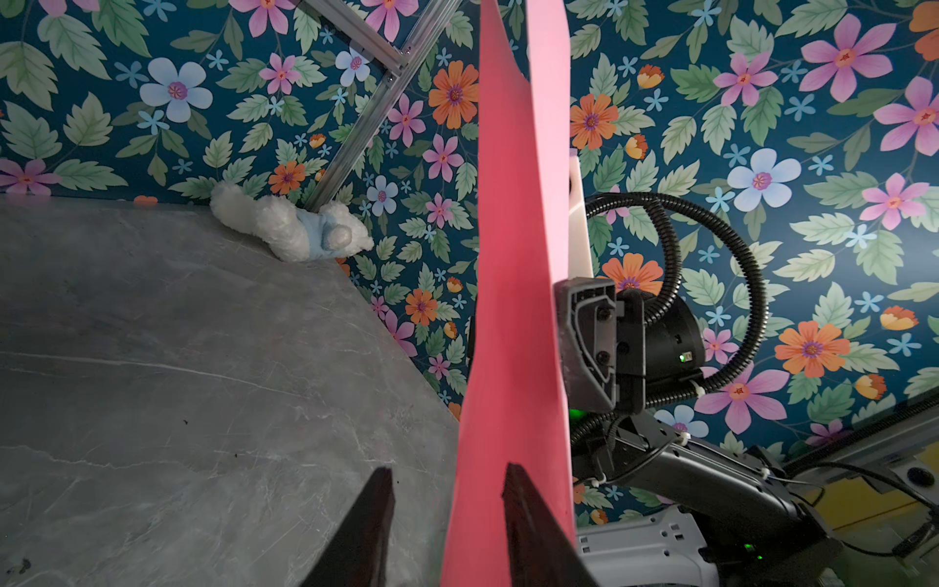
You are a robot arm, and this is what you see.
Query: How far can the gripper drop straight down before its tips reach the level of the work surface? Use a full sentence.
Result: The tool tip's height over the work surface is 387 millimeters.
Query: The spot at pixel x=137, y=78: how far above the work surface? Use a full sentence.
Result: Measured up from the work surface, the spot at pixel x=137, y=78 is at 177 millimeters.
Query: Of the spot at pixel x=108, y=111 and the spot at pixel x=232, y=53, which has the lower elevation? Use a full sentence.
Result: The one that's lower is the spot at pixel x=108, y=111.
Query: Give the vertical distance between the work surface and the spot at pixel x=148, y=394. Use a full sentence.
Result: The spot at pixel x=148, y=394 is 0 millimeters above the work surface.
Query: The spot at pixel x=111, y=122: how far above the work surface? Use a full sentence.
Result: Relative to the work surface, the height of the spot at pixel x=111, y=122 is 109 millimeters.
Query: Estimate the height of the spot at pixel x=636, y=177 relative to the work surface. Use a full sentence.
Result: The spot at pixel x=636, y=177 is 565 millimeters above the work surface.
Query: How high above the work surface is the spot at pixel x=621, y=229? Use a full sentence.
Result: Measured up from the work surface, the spot at pixel x=621, y=229 is at 496 millimeters.
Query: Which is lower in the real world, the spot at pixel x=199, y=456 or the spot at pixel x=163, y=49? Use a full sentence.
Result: Of the spot at pixel x=199, y=456 and the spot at pixel x=163, y=49, the spot at pixel x=199, y=456 is lower.
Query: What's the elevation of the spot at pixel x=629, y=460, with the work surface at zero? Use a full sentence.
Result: The spot at pixel x=629, y=460 is 368 millimeters above the work surface.
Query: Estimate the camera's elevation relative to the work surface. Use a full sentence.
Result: The camera is 456 millimeters above the work surface.
